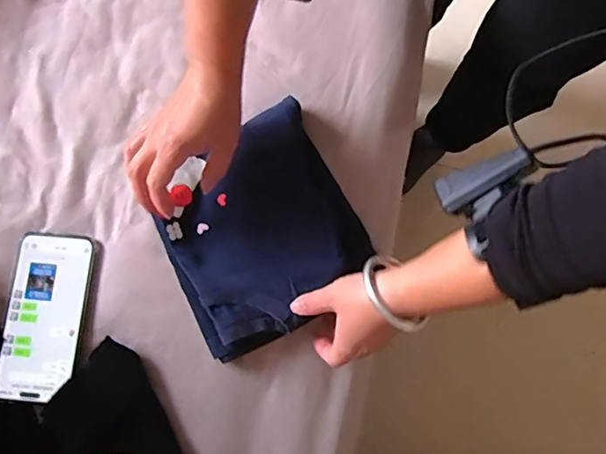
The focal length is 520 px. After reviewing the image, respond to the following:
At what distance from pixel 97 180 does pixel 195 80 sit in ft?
0.585

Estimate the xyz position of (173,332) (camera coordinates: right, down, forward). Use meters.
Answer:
(-0.127, 0.104, 0.506)

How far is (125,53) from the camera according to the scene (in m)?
0.559

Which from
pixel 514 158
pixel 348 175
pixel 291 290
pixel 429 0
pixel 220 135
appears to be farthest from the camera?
pixel 429 0

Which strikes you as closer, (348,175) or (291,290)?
(291,290)

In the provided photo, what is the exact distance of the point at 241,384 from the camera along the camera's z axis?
0.505 meters

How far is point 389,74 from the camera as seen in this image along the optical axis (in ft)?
1.889

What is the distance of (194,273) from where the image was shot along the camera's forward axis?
497 mm

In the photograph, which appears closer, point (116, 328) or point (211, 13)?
point (211, 13)

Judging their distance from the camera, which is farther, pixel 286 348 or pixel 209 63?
pixel 286 348

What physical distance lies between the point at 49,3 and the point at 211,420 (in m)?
0.482

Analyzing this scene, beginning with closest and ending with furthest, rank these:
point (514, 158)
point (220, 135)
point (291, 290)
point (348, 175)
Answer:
point (514, 158), point (220, 135), point (291, 290), point (348, 175)

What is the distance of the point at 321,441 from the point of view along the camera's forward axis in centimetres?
51.3

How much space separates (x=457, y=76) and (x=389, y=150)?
348 millimetres

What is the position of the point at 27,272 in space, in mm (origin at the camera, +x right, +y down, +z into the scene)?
(-274, 45, 504)

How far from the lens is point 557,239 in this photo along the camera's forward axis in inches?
12.85

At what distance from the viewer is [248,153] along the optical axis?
0.517m

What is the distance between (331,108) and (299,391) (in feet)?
0.967

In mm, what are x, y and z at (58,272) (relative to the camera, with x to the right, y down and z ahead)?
(-243, 45, 506)

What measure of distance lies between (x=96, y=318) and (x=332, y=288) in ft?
0.777

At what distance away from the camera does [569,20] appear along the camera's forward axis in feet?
1.870

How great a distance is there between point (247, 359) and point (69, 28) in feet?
1.336

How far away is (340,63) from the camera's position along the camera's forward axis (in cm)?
57.0
